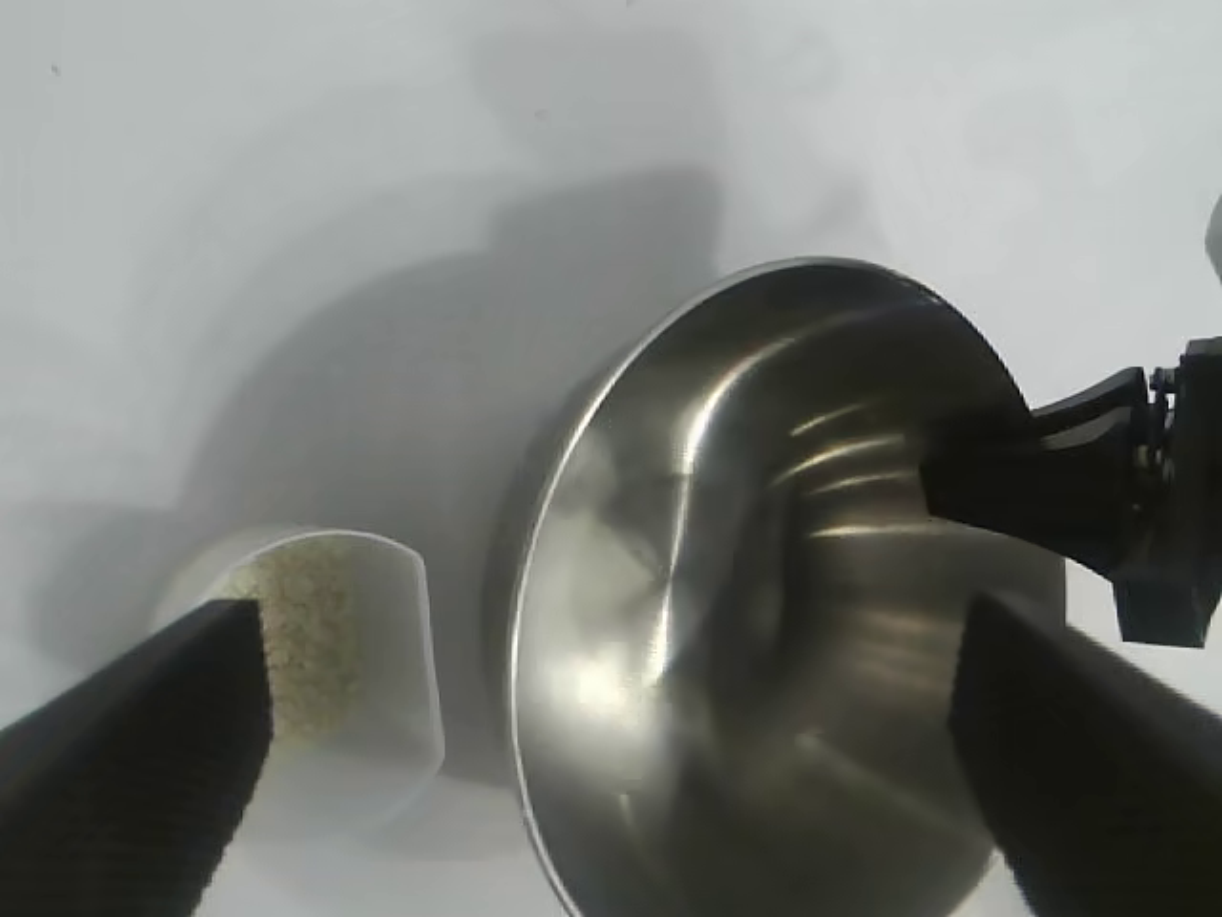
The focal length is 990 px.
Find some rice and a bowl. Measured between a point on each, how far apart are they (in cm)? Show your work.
Rice: at (298, 583), depth ≈ 29.8 cm
Bowl: at (736, 602), depth ≈ 36.4 cm
Gap in the image plane ≈ 14.0 cm
Depth gap = 36.4 - 29.8 = 6.6 cm
Straight-line distance = sqrt(gap in the image plane^2 + depth gap^2) = sqrt(14.0^2 + 6.6^2) = 15.5 cm
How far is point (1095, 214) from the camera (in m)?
0.523
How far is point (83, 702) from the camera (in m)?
0.093
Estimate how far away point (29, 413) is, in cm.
27.2
